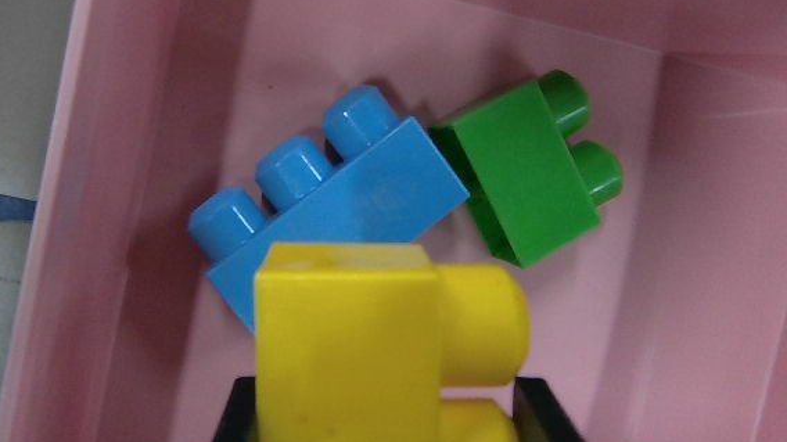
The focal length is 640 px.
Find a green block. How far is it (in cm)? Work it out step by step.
Location: (539, 190)
Opposite edges: (499, 97), (573, 240)
Span in the image = sqrt((573 - 499)^2 + (240 - 97)^2) = 161 px
True span ≈ 6.3 cm
Distance from the camera = focal length * true span / span in the image = 640 * 6.3 / 161 = 25.0 cm
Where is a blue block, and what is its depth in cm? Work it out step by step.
Location: (394, 184)
Opposite edges: (219, 289), (425, 133)
Span in the image = sqrt((425 - 219)^2 + (289 - 133)^2) = 258 px
True span ≈ 9.5 cm
Distance from the camera = focal length * true span / span in the image = 640 * 9.5 / 258 = 23.6 cm
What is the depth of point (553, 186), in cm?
24.8
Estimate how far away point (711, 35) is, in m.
0.258
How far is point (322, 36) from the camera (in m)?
0.265
